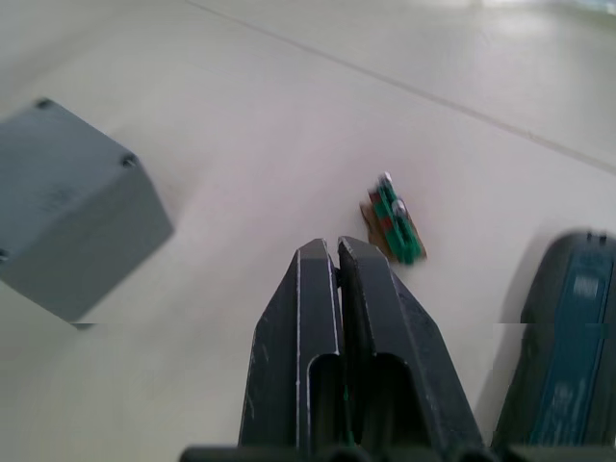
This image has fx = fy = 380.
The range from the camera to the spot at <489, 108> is 25.6 cm.
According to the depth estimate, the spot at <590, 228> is 19.9 cm from the camera.
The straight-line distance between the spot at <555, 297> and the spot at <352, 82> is 19.5 cm.
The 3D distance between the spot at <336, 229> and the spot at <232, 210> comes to 6.1 cm.
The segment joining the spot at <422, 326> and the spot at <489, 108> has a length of 23.8 cm.
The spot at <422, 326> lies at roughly 6.6 cm from the camera.
